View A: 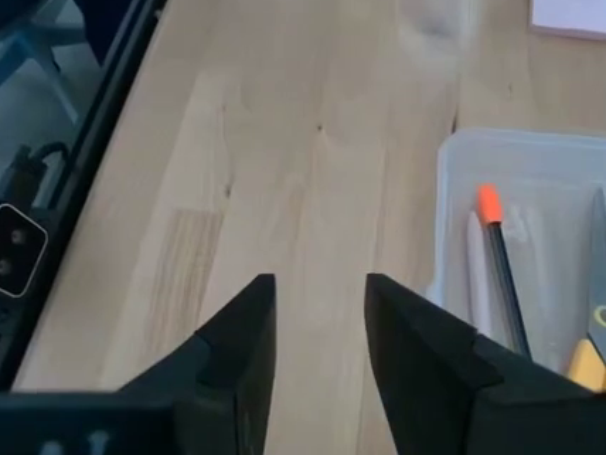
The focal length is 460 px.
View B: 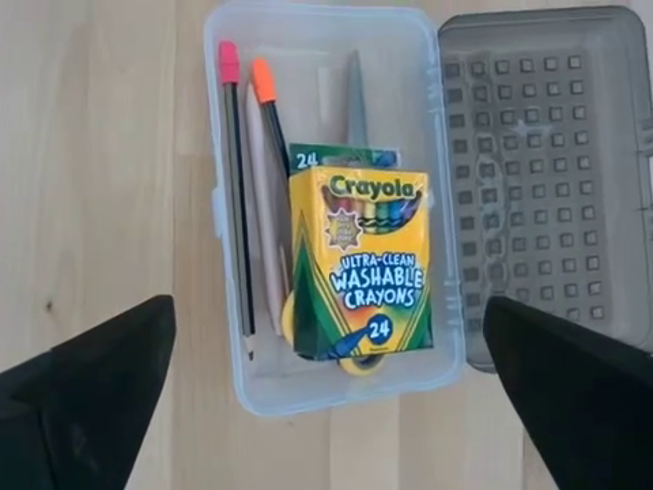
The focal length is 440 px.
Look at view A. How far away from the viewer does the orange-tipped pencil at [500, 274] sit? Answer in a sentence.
The depth is 0.247 metres.
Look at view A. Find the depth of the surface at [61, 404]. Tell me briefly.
Around 0.035 metres.
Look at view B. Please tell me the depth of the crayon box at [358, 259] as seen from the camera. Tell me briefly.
Around 0.219 metres.
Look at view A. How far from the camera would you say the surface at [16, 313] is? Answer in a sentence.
The depth is 0.256 metres.
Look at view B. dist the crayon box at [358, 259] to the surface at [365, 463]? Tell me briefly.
roughly 0.135 metres
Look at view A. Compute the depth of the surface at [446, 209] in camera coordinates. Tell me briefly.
0.270 metres from the camera.
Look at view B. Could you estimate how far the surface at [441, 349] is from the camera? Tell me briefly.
About 0.252 metres from the camera.
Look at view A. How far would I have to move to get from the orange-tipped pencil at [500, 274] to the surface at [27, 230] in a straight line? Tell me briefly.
Roughly 0.263 metres.
